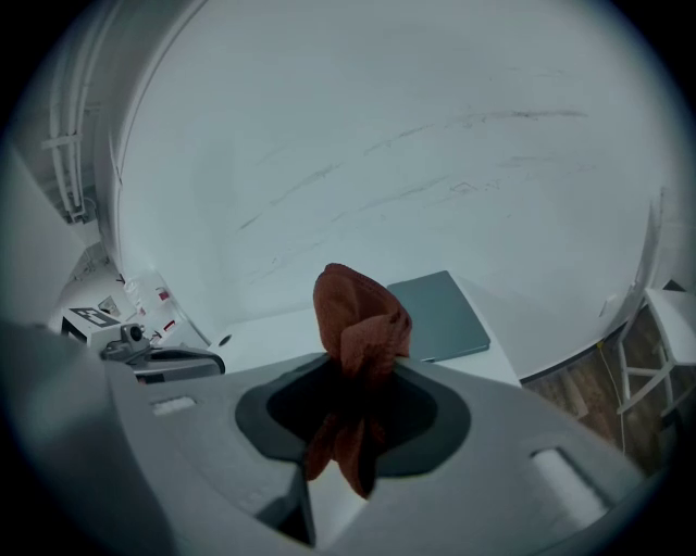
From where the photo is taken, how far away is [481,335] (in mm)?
191

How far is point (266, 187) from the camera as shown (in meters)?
0.37

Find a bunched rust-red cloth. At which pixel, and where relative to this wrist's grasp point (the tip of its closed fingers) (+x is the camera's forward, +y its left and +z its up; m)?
(359, 319), offset (0.000, -0.015, 0.023)

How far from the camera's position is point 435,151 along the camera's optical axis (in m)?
0.26

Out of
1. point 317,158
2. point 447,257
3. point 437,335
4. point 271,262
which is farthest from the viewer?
point 271,262

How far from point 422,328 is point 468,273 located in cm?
21.7

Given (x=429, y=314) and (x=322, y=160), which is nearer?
(x=429, y=314)

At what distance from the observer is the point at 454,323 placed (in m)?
0.23

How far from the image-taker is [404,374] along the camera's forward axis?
0.07 m

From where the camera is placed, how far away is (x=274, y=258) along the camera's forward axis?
46.9cm

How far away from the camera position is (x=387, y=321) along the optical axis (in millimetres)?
94

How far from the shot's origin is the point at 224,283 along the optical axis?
593 millimetres

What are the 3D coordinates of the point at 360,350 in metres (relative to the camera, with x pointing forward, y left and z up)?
(0.087, -0.007, -0.042)

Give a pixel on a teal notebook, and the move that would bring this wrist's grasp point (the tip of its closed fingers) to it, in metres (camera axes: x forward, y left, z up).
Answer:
(440, 315), offset (0.153, -0.169, -0.017)

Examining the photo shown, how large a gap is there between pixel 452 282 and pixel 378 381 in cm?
31.2

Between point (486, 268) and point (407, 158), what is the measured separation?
318mm

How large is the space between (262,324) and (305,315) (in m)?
0.20

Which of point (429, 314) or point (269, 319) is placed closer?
point (429, 314)

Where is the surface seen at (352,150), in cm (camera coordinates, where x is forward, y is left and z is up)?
(29.4, -1.0, 26.1)
